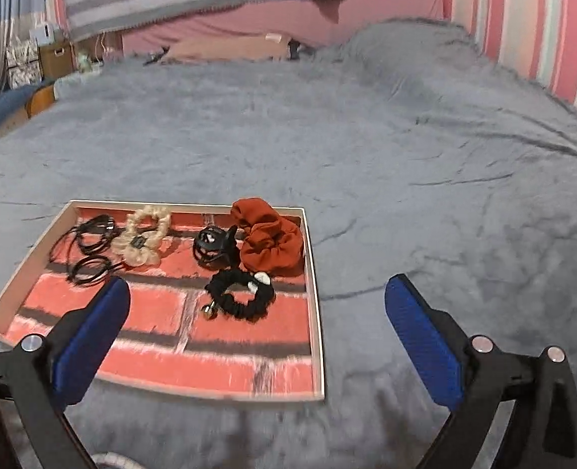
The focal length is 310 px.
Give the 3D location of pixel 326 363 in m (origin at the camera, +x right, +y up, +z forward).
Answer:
(0.036, -0.117, 0.263)

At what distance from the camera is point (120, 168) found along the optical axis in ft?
1.67

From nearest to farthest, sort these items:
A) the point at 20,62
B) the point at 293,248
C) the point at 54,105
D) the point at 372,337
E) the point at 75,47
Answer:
the point at 372,337, the point at 293,248, the point at 54,105, the point at 20,62, the point at 75,47

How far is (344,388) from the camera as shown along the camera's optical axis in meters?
0.24

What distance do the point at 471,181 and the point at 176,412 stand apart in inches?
19.65

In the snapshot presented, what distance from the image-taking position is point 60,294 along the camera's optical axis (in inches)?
11.16

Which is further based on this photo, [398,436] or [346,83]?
[346,83]

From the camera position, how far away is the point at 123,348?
253 millimetres

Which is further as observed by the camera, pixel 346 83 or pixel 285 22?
pixel 285 22

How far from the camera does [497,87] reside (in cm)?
67.9

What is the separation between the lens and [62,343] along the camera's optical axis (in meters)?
0.06

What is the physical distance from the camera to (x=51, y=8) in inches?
51.05

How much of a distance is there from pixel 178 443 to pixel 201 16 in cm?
188.5

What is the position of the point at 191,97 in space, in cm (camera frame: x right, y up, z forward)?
(-28.5, 40.3, 82.8)

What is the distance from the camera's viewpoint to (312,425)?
0.22m

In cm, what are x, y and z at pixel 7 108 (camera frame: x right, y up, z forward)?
(-162.9, 67.3, 114.1)

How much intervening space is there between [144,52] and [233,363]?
1920 mm

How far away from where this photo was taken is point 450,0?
1.28 metres

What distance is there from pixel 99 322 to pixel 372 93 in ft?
3.28

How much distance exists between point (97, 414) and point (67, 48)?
2.38 metres

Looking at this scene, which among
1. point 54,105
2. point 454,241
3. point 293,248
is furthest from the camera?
point 54,105

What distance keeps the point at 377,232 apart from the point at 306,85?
0.74 metres

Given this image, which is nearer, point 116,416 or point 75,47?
point 116,416
